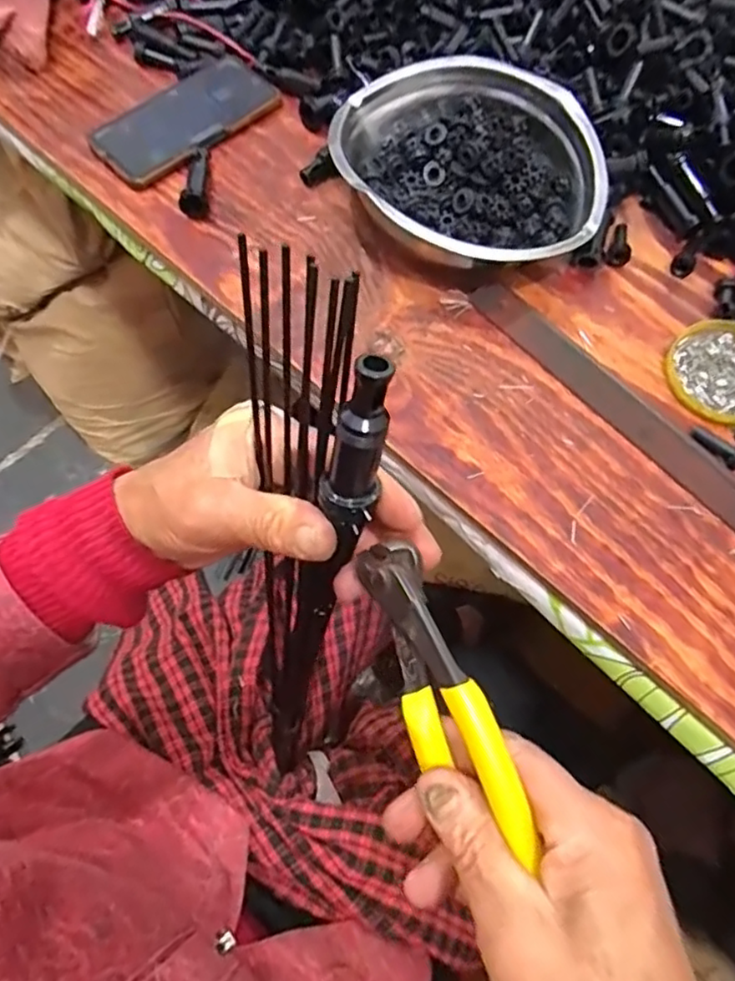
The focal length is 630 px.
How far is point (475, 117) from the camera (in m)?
0.478
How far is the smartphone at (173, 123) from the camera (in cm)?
55.6
